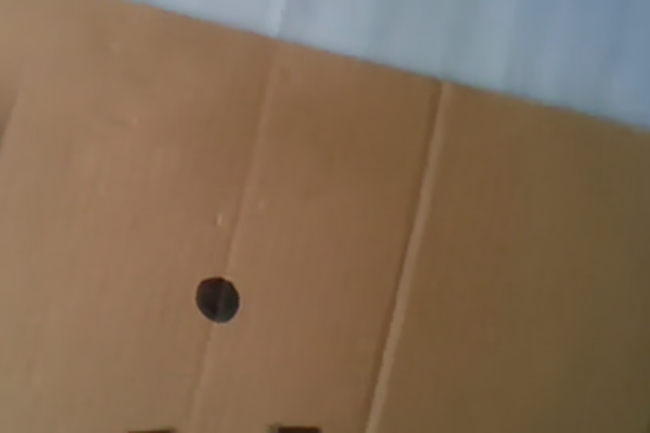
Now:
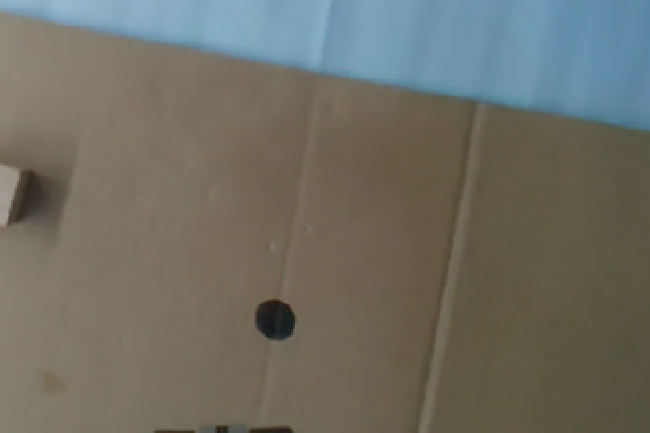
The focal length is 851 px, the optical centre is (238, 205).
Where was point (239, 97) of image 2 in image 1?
[191, 58]
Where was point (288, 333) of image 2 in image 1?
[231, 315]
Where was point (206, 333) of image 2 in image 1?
[140, 311]
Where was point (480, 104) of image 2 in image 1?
[445, 83]
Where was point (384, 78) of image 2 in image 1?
[346, 50]
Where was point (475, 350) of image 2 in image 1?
[429, 345]
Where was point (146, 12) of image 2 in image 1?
out of view
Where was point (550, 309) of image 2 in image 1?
[512, 305]
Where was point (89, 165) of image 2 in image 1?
[25, 120]
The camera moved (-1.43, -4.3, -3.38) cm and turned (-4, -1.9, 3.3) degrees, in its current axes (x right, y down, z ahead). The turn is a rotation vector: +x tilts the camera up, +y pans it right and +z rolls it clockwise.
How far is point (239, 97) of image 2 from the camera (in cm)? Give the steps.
Match in image 1: (191, 58)
Lens distortion: small
Corrected for the turn = (191, 58) rotated by (4, 1.9, -3.3) degrees = (209, -2)
Shift in y = -2 - 97 = -99 px
Pixels from centre = -2 - 205 = -207 px
Depth = (focal length × move down - pixels from centre × move ahead) / shift = (851 × (-4.3) - (-207) × (-3.38)) / (-99) = (-3659.3 - 699.66) / (-99) = -4358.96 / (-99) = 44.0 cm
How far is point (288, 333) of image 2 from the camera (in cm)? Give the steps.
Match in image 1: (231, 315)
Lens distortion: small
Corrected for the turn = (231, 315) rotated by (4, 1.9, -3.3) degrees = (264, 255)
Shift in y = 255 - 333 = -78 px
Pixels from centre = 255 - 205 = 50 px
Depth = (focal length × move down - pixels from centre × move ahead) / shift = (851 × (-4.3) - 50 × (-3.38)) / (-78) = (-3659.3 - (-169)) / (-78) = -3490.3 / (-78) = 44.7 cm
